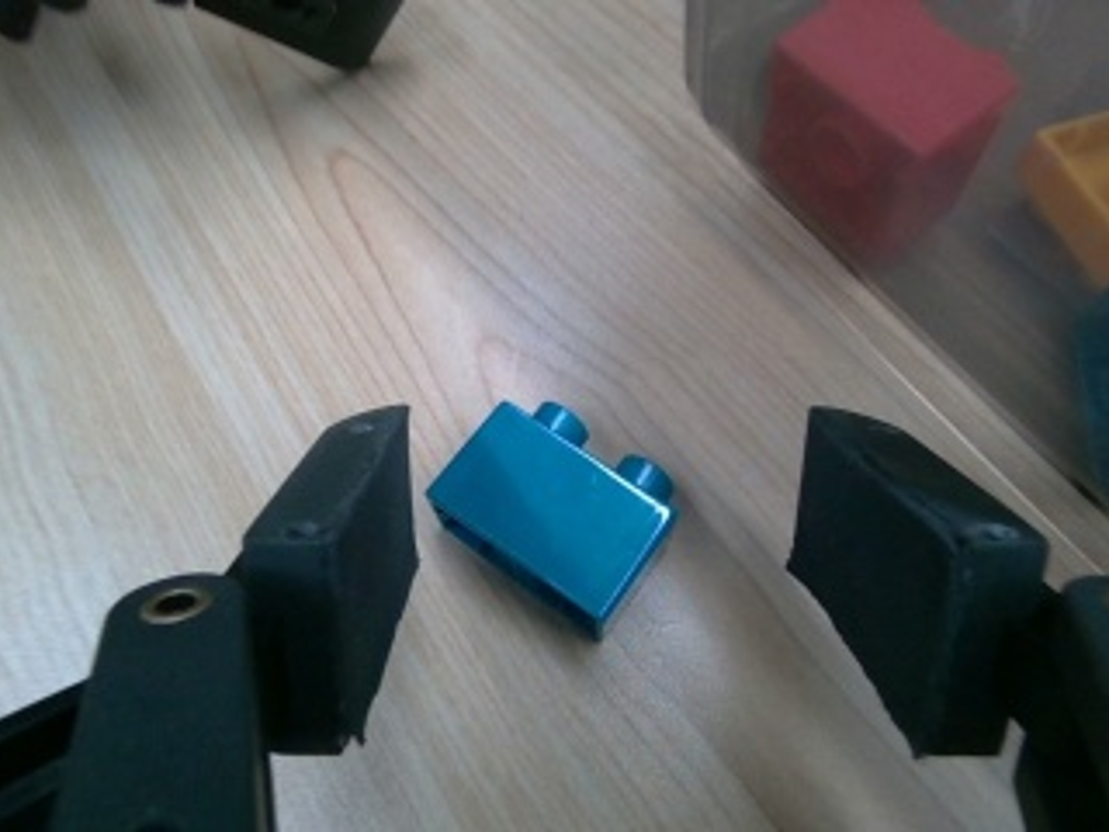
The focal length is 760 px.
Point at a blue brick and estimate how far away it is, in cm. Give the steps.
Pixel: (556, 514)
Edges: (473, 438), (645, 567)
Size in the image = √((645 - 473)² + (567 - 438)²) = 215 px
Actual size ≈ 3.1 cm
Distance from the camera = focal length × actual size / size in the image = 760 × 3.1 / 215 = 11.0 cm
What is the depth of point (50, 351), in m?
0.142
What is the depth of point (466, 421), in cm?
13.0
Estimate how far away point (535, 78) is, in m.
0.168
